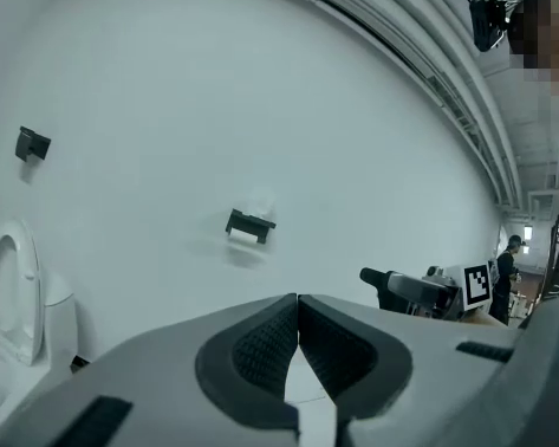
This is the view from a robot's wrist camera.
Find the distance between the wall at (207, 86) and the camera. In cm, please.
About 62.9 cm
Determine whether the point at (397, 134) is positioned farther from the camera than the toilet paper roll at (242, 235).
Yes
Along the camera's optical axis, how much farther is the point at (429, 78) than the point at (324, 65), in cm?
About 14.6 cm
